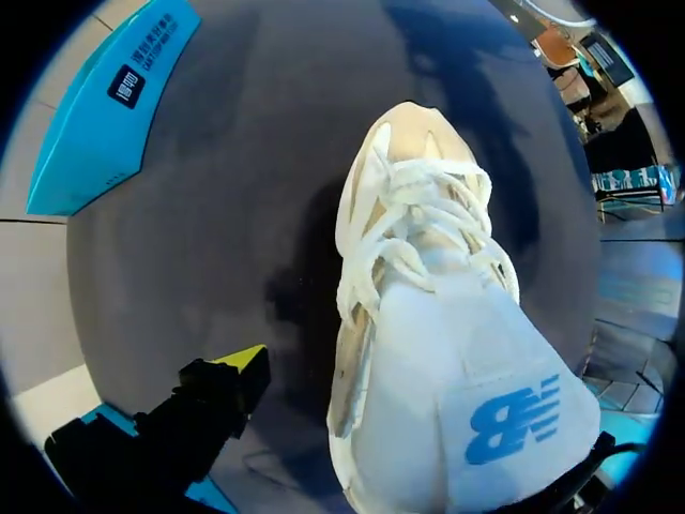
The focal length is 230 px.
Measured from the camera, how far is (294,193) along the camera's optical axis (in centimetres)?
17.7

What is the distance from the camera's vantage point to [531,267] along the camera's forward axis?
17.2 centimetres

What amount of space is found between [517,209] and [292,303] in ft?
0.763

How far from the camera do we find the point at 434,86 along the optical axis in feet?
0.553

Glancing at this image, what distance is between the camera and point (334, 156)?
0.175 meters

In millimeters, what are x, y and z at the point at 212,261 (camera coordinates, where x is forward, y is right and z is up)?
(182, -116, 0)

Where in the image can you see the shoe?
(428,322)

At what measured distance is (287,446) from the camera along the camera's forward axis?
0.188 meters

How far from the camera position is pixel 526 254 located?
6.77 inches

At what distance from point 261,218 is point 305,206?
0.127ft

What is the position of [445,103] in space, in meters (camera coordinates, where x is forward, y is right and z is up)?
(0.169, 0.106, 0.161)

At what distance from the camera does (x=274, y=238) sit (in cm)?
17.9

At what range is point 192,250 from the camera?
182mm

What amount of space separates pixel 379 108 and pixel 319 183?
9.4cm

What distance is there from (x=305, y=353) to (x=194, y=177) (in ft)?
0.655
